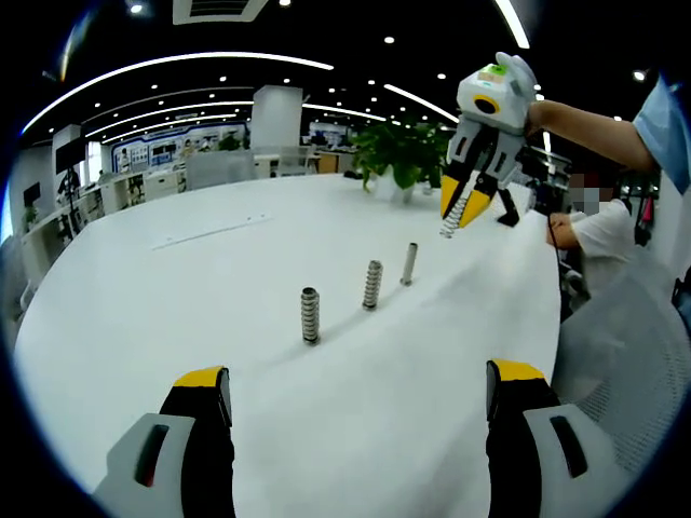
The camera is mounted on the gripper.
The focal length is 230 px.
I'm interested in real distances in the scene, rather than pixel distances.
### What's the spatial distance between point <262, 263> and point <299, 423>?
24.5 centimeters

### Tell me if point <279, 89> is nearer to the camera than 670 centimeters.
yes

### How far away from the viewer does point <505, 138> sit?
18.6 centimeters

### What is the distance between point <279, 89> and point <364, 151>, measured point to point?
520.4 centimeters

### Could you figure out which of point <326, 131> and point <339, 180> is farther away?
point <326, 131>

### Is point <299, 423> farther from the camera than point <262, 263>, or is it the other way around?
point <262, 263>

### Find out if point <364, 151> is farther than 200 centimeters from the camera
no

